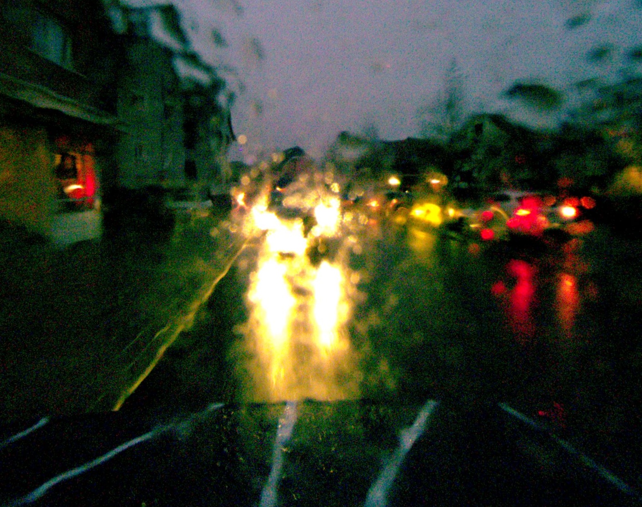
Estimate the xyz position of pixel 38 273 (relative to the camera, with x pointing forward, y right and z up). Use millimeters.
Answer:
(7792, -5528, -372)

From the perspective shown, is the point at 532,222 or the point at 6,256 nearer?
the point at 6,256

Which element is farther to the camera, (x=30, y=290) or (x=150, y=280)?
(x=150, y=280)

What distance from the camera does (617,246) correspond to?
37.3ft

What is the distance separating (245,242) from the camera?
13621mm

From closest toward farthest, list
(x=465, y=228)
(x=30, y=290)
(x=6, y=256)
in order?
(x=30, y=290), (x=6, y=256), (x=465, y=228)

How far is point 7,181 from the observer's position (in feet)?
29.7

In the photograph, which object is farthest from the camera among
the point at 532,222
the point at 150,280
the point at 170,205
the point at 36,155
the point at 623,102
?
the point at 623,102

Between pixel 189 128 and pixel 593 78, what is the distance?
3254cm

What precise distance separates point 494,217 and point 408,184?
2634 centimetres

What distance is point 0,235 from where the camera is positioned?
8.85m

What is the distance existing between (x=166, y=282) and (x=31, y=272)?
2.84 m

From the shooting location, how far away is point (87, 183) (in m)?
11.7

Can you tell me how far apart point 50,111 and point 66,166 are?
2.90 metres

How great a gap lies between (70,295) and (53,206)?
16.1 feet

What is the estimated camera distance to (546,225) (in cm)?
1107

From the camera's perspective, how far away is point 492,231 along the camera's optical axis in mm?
12423

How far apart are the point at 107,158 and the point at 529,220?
16.2 meters

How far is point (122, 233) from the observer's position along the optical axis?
52.9 ft

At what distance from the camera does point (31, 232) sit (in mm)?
9358

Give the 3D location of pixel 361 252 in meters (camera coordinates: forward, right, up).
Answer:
(11.15, 0.99, 0.07)

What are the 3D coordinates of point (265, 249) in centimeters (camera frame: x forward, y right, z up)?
(1209, -168, 15)

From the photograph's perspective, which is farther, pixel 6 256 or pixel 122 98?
pixel 122 98
